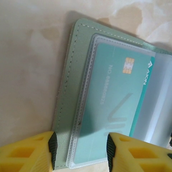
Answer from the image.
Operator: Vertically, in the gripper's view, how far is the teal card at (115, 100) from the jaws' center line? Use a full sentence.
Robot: According to the wrist camera, the teal card at (115, 100) sits relative to the claw's center line at 1.8 cm up.
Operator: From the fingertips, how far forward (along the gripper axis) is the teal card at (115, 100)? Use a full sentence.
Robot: Only counting the approach direction, the teal card at (115, 100) is forward of the fingertip plane by 1.9 cm.
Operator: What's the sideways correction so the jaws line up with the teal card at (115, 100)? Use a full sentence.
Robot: For the fingers to line up with the teal card at (115, 100), the hand should shift 2.4 cm right.
